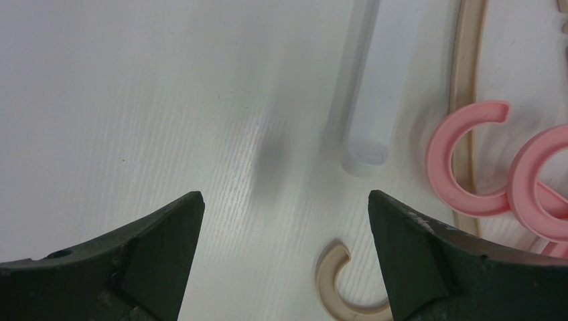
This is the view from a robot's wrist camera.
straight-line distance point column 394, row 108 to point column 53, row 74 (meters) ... 0.261
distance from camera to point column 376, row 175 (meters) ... 0.216
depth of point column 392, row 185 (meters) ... 0.218
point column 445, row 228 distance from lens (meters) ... 0.096
